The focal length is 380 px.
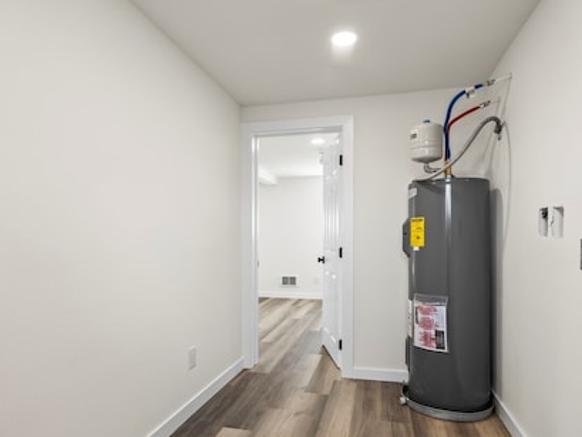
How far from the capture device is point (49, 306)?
1403mm

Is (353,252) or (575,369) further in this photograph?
(353,252)

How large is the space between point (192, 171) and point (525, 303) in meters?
2.10

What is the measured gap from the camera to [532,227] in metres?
1.90

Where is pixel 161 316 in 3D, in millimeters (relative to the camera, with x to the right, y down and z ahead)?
(-726, 553, 2105)

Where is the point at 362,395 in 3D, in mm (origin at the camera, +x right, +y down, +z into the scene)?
(524, 1300, 2737)

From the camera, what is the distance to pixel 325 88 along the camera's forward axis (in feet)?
9.75

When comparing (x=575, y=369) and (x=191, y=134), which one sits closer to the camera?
(x=575, y=369)

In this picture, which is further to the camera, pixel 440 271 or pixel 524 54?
pixel 440 271

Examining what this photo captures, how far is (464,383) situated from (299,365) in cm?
149

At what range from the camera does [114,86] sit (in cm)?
177

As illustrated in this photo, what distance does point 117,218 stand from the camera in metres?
1.78

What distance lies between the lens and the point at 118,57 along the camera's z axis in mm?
1806

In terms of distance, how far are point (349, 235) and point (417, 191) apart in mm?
748

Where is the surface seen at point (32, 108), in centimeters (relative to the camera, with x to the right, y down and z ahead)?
(-92, -39, 135)

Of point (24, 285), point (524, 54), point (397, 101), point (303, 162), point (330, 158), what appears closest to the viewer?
point (24, 285)

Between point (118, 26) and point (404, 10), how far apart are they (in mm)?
1422

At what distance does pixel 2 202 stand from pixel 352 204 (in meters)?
2.37

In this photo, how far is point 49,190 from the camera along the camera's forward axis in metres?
1.41

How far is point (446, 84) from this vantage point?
2897mm

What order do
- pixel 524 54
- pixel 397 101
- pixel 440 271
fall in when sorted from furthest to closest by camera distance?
1. pixel 397 101
2. pixel 440 271
3. pixel 524 54

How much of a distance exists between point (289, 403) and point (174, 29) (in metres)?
2.48

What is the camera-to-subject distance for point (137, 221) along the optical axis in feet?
6.32
